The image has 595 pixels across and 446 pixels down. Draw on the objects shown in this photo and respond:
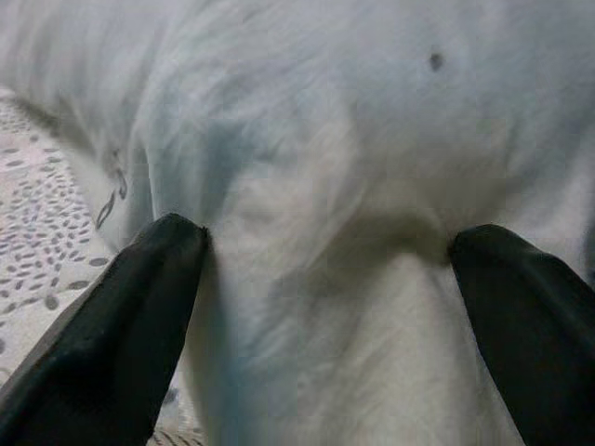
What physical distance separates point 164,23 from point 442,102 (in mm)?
77

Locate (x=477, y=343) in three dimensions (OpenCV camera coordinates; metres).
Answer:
(0.042, 0.029, 0.089)

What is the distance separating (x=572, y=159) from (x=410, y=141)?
4.6cm

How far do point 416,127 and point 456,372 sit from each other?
0.180 feet

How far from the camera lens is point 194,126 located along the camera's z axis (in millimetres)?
91

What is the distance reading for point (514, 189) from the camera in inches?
3.92

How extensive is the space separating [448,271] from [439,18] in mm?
62

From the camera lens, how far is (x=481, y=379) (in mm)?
84

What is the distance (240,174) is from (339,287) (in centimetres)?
3.5

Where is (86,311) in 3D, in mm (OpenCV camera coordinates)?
(-34, 15, 62)

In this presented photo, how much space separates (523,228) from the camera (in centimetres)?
9.9

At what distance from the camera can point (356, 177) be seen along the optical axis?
0.268ft

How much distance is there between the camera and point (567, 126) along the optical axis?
0.097m

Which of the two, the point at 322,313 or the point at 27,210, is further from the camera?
the point at 27,210

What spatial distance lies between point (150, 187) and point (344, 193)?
0.055 meters

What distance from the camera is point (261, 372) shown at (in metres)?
0.083

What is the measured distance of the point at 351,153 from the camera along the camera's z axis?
8.1 centimetres

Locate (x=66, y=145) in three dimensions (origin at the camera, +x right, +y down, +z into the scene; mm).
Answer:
(-155, -49, 255)

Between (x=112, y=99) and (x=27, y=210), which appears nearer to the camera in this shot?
(x=112, y=99)

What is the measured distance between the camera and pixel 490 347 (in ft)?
0.275

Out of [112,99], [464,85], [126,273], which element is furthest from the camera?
[112,99]

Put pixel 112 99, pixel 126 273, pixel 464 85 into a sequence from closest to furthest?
pixel 126 273, pixel 464 85, pixel 112 99
